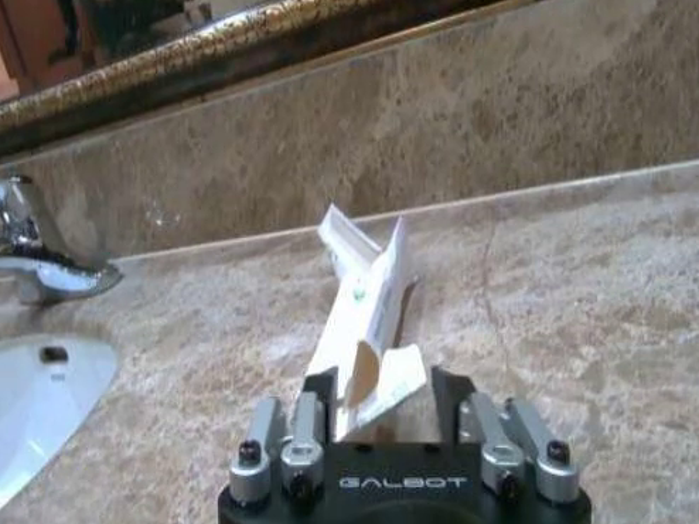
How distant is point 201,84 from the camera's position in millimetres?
495

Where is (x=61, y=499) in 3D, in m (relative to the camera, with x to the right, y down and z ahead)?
(-0.155, 0.095, 0.253)

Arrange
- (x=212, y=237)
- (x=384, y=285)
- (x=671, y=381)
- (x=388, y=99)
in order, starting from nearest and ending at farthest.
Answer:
(x=671, y=381) < (x=384, y=285) < (x=388, y=99) < (x=212, y=237)

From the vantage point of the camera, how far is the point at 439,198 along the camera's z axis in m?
0.450

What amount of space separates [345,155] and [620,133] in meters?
0.251

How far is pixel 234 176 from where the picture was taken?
518mm

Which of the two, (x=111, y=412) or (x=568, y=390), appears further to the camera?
(x=111, y=412)

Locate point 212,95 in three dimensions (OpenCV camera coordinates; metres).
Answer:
(-0.149, -0.136, 0.501)

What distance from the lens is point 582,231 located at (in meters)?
0.335

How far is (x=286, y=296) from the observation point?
1.271ft

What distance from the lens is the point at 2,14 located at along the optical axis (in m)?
2.068

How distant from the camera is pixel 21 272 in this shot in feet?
1.630

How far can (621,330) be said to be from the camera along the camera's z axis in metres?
0.242

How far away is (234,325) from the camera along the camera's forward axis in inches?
14.65

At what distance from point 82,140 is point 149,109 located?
111 mm

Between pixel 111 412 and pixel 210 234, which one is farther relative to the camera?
pixel 210 234

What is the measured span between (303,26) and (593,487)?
1.235ft

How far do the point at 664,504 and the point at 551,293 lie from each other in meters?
0.134

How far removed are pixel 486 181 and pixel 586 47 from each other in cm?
11.8

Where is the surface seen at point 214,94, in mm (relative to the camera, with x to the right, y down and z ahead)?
(-148, -137, 500)

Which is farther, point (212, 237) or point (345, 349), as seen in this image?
point (212, 237)

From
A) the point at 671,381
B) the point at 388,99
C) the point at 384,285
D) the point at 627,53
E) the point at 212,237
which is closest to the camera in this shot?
the point at 671,381

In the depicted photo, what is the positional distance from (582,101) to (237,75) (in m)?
0.334
